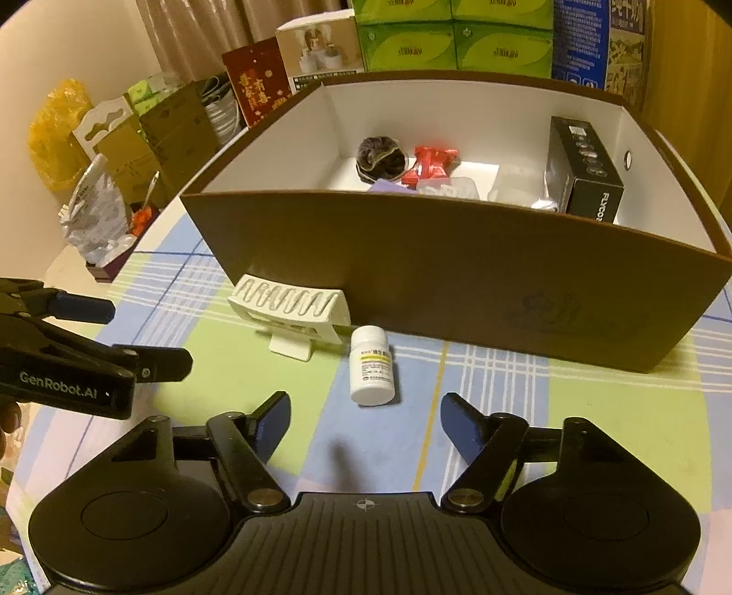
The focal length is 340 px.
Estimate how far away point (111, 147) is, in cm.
80.6
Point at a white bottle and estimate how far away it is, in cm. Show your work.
Pixel: (372, 376)
Edge pixels: (371, 325), (372, 405)
Span in pixels = sqrt((372 - 371)**2 + (405 - 325)**2) = 80 px
Real span ~ 5.1 cm
Distance from the camera = focal length * real span / span in pixels = 340 * 5.1 / 80 = 21.7 cm
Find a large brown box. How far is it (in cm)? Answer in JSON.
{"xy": [562, 286], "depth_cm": 15.5}
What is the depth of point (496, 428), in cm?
9.0
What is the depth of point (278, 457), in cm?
20.3
